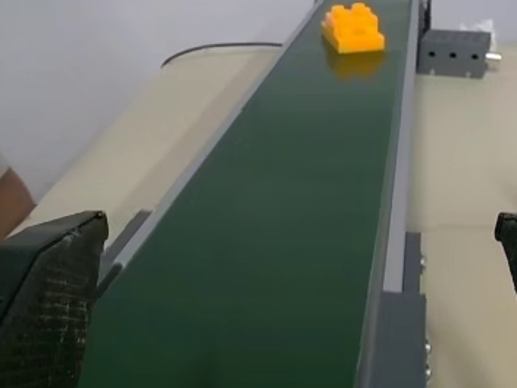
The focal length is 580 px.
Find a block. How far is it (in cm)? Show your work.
Position in the image: (356, 27)
Opposite edges: (323, 30), (379, 27)
Size in the image = √((379 - 323)² + (30 - 27)²) = 56 px
Real size ≈ 4.2 cm
Depth = focal length × real size / size in the image = 580 × 4.2 / 56 = 43.5 cm
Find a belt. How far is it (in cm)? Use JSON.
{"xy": [281, 268], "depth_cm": 19.5}
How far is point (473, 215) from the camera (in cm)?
33.3
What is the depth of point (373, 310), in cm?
17.0
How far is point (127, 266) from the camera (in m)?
0.21
